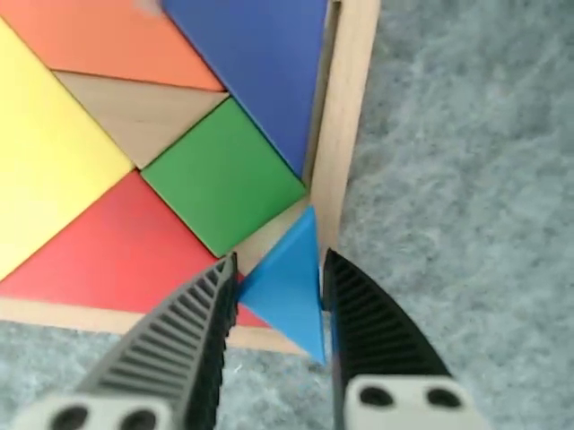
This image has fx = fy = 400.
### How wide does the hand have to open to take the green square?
0.036 metres.

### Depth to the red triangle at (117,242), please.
0.129 metres.

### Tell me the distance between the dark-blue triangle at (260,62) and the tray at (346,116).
0.027 metres.

